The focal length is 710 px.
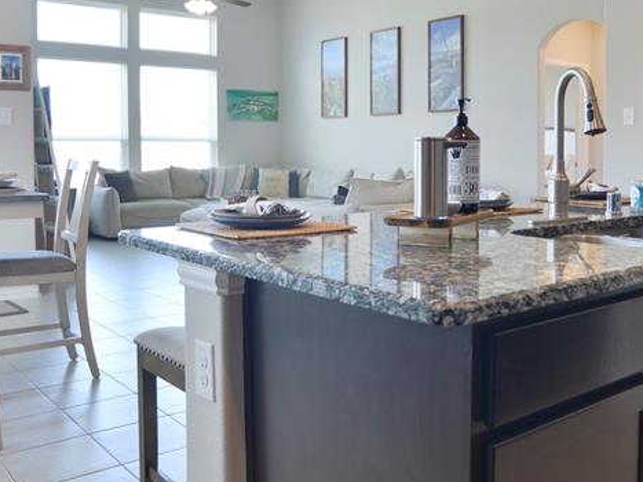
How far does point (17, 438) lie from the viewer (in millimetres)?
2749

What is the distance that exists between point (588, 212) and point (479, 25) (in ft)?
18.0

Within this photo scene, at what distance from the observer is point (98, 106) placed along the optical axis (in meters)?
8.73

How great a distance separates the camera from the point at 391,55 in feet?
26.8

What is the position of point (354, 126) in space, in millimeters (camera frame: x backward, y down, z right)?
(-8833, -1460, 424)

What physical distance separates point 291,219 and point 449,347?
0.72m

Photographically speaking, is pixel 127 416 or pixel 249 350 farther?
pixel 127 416

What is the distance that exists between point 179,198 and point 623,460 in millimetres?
7996

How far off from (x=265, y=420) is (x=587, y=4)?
5929 mm

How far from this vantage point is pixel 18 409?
9.98 feet

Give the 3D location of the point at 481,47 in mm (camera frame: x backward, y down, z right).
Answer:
(-7174, -2016, 1664)

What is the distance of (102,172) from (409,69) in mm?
3758

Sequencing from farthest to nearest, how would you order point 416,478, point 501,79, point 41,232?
point 501,79 > point 41,232 > point 416,478

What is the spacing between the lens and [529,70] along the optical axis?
6728 millimetres

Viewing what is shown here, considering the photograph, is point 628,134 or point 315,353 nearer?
point 315,353

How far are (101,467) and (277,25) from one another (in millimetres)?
8329

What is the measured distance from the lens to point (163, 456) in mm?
2575

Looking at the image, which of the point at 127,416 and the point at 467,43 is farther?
the point at 467,43

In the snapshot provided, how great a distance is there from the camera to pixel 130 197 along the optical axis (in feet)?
27.8

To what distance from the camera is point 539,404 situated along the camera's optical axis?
1.07 m

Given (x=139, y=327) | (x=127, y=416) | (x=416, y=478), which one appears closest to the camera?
(x=416, y=478)

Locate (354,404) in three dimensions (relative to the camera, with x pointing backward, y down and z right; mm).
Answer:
(-1197, 265, 56)

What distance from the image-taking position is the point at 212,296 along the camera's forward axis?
57.3 inches
